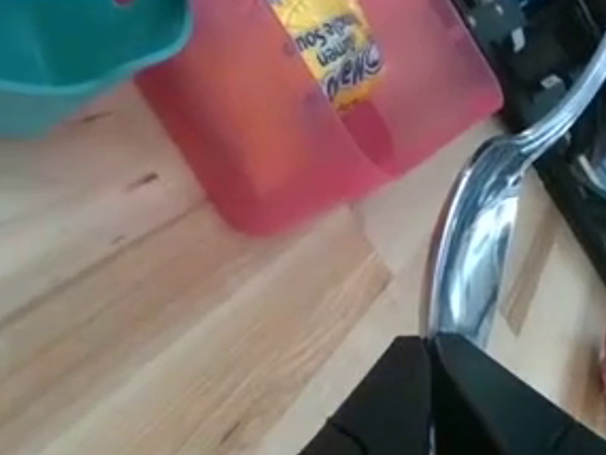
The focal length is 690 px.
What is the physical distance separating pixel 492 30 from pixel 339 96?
307 millimetres

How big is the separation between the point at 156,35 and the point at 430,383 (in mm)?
142

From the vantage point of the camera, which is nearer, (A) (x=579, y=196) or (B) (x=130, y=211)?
(B) (x=130, y=211)

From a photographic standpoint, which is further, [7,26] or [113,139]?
[113,139]

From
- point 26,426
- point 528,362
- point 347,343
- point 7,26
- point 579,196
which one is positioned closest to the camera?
point 26,426

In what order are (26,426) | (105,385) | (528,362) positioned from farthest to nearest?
(528,362) → (105,385) → (26,426)

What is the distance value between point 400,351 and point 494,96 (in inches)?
11.24

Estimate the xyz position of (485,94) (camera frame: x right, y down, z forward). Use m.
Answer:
(0.097, -0.070, 0.358)

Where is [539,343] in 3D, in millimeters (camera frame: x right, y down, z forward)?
(152, 75, 429)

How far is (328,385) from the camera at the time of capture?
266mm

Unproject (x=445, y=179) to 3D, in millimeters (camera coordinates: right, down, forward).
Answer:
(92, -31, 438)

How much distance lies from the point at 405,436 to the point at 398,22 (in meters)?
0.330

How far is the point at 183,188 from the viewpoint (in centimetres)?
25.8

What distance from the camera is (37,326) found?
0.631ft

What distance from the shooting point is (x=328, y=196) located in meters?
0.229

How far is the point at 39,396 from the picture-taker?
18.4 centimetres

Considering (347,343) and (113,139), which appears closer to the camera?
(113,139)

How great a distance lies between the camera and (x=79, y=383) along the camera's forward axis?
19.4 centimetres

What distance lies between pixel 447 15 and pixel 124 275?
0.231 meters

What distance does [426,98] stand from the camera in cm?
37.3

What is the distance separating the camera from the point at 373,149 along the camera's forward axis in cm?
36.9

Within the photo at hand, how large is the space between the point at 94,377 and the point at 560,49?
1.557 ft

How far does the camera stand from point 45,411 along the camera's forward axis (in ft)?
0.601
